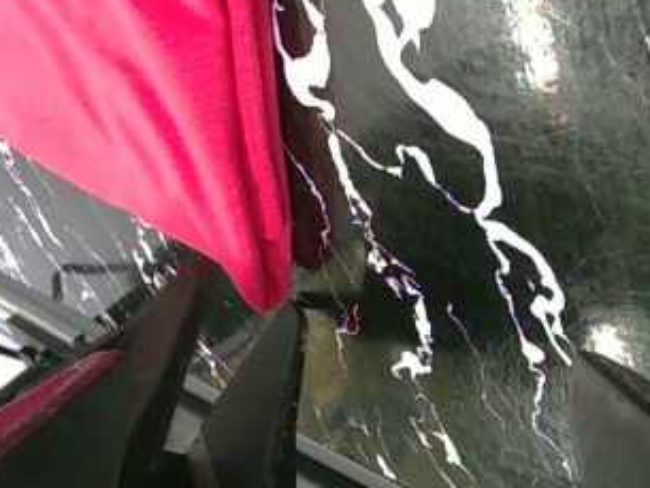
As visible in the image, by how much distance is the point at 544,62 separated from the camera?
159mm

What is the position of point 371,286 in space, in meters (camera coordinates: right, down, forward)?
(0.015, 0.013, 0.256)

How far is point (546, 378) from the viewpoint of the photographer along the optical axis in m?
0.219

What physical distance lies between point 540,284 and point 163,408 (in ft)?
0.404

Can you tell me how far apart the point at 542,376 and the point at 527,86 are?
8.8cm

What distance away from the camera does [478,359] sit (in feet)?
0.777

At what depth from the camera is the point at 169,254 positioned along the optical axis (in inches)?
14.30

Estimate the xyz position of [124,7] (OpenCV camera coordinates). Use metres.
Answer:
(-0.048, -0.056, 0.201)

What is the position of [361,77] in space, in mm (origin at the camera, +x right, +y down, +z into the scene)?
(9, -40, 201)

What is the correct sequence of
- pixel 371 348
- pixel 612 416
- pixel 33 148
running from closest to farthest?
pixel 612 416, pixel 371 348, pixel 33 148

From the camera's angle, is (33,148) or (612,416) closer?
(612,416)

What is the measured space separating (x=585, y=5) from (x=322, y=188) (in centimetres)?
11.2

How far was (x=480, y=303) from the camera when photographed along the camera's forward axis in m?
0.221

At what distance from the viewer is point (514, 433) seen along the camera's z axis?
0.247 m

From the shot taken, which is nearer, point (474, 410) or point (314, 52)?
point (314, 52)

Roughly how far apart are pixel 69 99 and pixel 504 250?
6.18 inches

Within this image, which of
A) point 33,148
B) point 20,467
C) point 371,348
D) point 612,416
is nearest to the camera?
point 20,467

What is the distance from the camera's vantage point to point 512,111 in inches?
6.78

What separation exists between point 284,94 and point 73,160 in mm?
115

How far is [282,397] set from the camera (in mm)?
288

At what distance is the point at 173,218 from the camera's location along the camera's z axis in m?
0.288

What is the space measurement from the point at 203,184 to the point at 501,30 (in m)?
0.114

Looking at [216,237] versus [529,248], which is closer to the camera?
[529,248]
